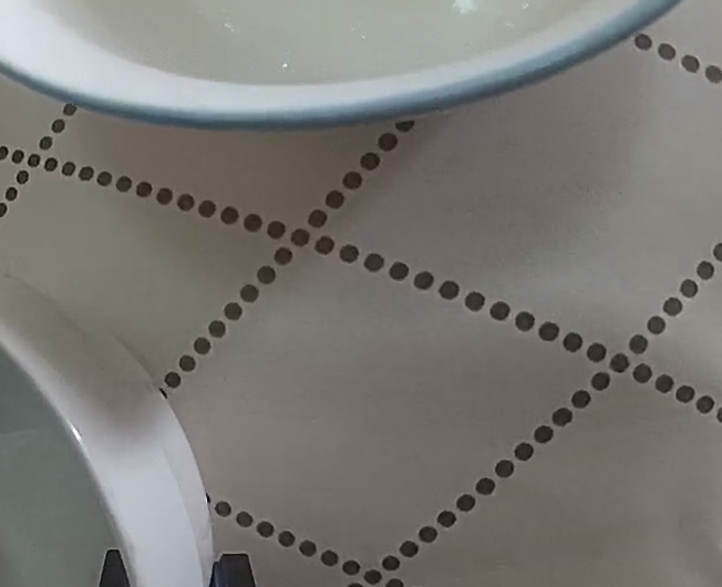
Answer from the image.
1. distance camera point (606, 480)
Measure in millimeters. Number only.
117
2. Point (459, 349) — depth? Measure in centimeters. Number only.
12.1
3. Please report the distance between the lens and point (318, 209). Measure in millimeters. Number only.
124
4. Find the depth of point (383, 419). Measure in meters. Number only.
0.124
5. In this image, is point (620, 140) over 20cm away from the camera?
Nope.
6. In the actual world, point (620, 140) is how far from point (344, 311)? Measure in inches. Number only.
2.4
